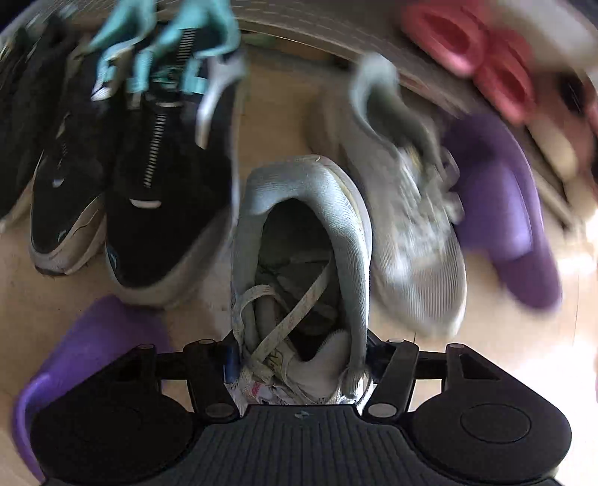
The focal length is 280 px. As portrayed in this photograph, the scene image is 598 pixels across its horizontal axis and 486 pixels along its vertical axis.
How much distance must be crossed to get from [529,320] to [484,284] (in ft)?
0.40

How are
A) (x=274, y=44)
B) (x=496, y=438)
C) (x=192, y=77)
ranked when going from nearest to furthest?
1. (x=496, y=438)
2. (x=192, y=77)
3. (x=274, y=44)

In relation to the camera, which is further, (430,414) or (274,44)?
(274,44)

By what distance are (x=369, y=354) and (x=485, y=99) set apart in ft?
1.08

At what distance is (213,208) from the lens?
0.510 ft

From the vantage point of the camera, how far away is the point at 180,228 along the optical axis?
14.5 centimetres

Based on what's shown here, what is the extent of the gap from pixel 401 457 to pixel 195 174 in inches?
6.14

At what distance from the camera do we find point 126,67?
0.373 ft

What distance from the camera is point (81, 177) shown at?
127 millimetres

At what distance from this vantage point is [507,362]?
0.847ft

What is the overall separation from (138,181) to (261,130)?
12.9cm

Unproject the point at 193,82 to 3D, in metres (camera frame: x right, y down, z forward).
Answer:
(-0.063, -0.099, 0.122)

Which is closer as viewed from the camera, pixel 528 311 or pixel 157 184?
pixel 157 184

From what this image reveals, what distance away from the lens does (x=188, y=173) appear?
140 mm

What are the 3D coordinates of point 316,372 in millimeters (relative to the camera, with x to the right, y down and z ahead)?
(4, 42, 96)

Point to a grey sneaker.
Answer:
(307, 194)

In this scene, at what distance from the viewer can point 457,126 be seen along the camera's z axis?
225mm

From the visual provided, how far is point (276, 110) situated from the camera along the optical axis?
228 millimetres
